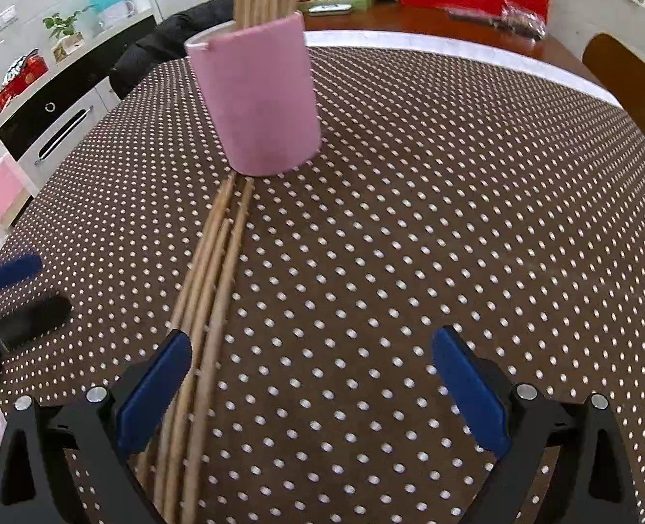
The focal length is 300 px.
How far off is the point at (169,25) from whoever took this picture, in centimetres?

around 49 centimetres

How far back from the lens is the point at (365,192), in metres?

around 0.19 metres

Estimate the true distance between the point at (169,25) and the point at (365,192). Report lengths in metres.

around 0.73 metres

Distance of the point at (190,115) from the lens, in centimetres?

around 30 centimetres

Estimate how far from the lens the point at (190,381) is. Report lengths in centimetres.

around 14 centimetres

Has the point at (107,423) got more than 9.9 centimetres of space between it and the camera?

no

